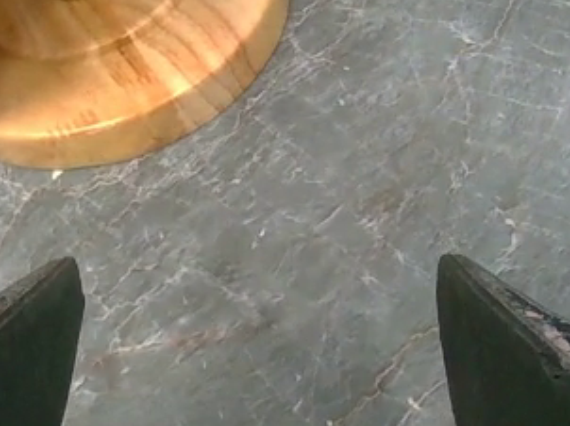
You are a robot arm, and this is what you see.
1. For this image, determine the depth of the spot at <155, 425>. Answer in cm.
21.3 centimetres
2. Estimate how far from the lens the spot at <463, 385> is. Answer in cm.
13.1 centimetres
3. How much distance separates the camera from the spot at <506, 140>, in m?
0.242 metres
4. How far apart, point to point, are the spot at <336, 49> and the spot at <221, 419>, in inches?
5.5 inches
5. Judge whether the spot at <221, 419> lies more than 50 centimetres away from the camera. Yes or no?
no
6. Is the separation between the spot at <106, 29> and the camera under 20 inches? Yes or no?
yes
